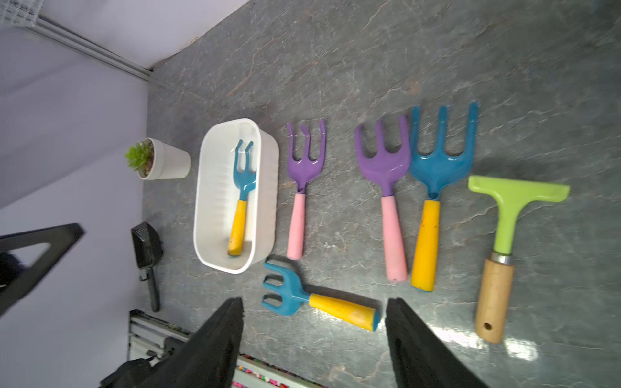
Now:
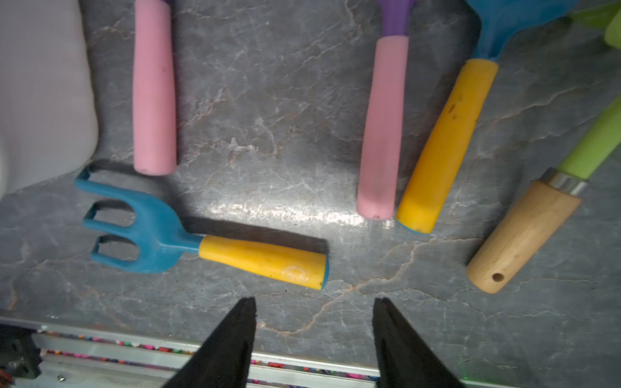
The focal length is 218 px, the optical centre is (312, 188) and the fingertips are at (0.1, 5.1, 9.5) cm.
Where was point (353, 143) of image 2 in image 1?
[382, 241]
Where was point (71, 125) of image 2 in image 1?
[268, 240]
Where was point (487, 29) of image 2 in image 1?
[432, 186]
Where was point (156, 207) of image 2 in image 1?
[292, 276]
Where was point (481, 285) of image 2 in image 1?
[482, 335]
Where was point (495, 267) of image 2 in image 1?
[483, 318]
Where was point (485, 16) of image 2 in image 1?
[427, 182]
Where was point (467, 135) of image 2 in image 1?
[433, 234]
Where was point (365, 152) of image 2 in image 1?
[385, 246]
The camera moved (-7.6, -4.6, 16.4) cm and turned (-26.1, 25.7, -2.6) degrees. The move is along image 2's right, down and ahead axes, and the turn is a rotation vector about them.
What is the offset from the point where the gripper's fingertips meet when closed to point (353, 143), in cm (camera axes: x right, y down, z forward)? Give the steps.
Same point in image 1: (382, 241)
Lens distortion: small
Corrected for the turn = (382, 241) rotated by (26.1, -25.7, 2.6) degrees = (280, 139)
Shift in x = 280 − 353 = -73 px
Pixels from centre = 280 − 312 = -32 px
Depth = (focal length × move right − pixels from centre × move ahead) ÷ shift = (218 × (-7.6) − (-32) × 16.4) ÷ (-73) = (-1656.8 − (-524.8)) ÷ (-73) = -1132 ÷ (-73) = 15.5 cm
Right of the camera ≈ 3.0 cm
Down from the camera ≈ -3.0 cm
Offset = (right, down, depth) − fingertips = (3.0, -3.0, 15.5) − (0.1, 5.1, 9.5) = (2.9, -8.1, 6.0) cm
If I closed now, would that point be between the fingertips? no
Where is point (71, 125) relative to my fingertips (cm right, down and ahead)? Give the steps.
Same point in image 1: (268, 240)
Lens distortion: small
Corrected for the turn = (268, 240) rotated by (26.1, -25.7, 2.6) degrees = (145, 132)
Shift in x = 145 − 71 = 74 px
Pixels from centre = 145 − 312 = -167 px
Depth = (focal length × move right − pixels from centre × move ahead) ÷ shift = (218 × (-7.6) − (-167) × 16.4) ÷ 74 = (-1656.8 − (-2738.8)) ÷ 74 = 1082 ÷ 74 = 14.6 cm
Right of the camera ≈ -16.2 cm
Down from the camera ≈ -3.9 cm
Offset = (right, down, depth) − fingertips = (-16.2, -3.9, 14.6) − (0.1, 5.1, 9.5) = (-16.3, -9.0, 5.1) cm
If I closed now, would that point be between the fingertips? no
